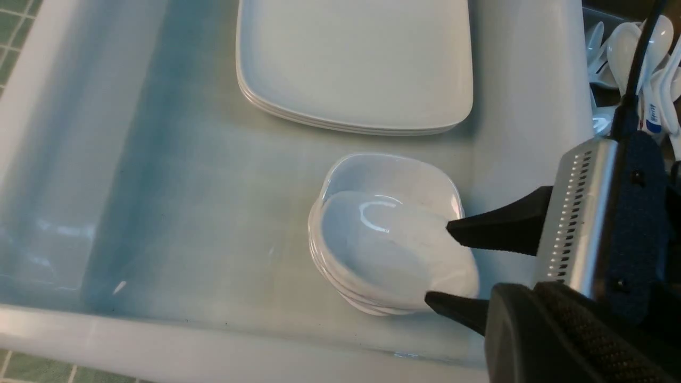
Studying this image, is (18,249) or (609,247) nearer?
(609,247)

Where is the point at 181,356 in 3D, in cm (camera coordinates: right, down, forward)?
(-8.6, 8.5, 25.9)

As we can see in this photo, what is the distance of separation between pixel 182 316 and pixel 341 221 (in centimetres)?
15.3

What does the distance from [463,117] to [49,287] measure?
385 mm

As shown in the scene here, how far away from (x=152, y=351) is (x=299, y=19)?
0.357m

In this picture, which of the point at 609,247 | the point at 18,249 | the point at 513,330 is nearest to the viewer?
the point at 513,330

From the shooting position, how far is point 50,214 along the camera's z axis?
0.355 metres

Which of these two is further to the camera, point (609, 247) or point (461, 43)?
point (461, 43)

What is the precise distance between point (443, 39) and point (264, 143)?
222 mm

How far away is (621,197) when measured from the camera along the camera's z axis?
0.186 m

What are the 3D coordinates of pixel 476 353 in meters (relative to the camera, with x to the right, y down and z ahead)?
(0.121, 0.141, 0.436)

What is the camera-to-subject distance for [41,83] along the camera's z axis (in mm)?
320

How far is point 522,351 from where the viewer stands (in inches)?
3.48

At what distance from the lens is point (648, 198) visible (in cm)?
18.9

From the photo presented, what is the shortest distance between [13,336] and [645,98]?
1.975 feet

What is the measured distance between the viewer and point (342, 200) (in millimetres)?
395

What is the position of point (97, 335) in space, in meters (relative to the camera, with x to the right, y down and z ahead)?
(-0.130, 0.073, 0.256)

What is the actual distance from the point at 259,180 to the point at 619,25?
1.552ft

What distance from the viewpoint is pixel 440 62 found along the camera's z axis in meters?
0.502

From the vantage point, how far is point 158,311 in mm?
395

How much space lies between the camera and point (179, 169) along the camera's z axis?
17.35 inches

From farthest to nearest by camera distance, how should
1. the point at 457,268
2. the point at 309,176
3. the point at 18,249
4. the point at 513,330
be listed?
the point at 309,176 > the point at 457,268 > the point at 18,249 > the point at 513,330

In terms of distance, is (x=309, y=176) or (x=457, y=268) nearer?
(x=457, y=268)
